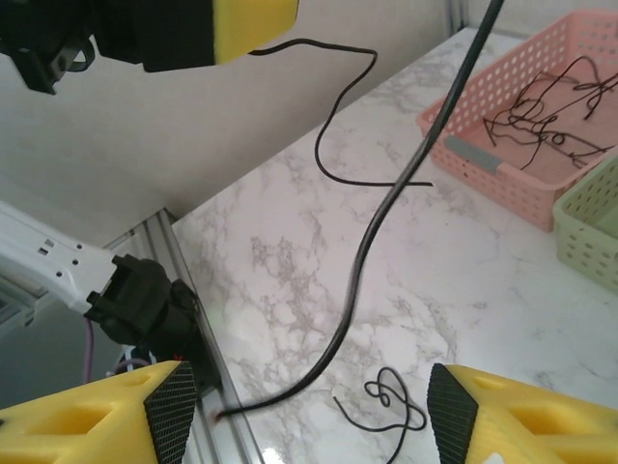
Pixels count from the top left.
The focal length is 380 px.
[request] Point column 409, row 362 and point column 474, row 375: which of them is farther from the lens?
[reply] Point column 409, row 362
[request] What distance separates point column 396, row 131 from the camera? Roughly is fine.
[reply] Approximately 63 cm
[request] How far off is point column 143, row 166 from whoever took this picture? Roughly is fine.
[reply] Approximately 68 cm
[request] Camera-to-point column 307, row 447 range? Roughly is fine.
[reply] Approximately 37 cm
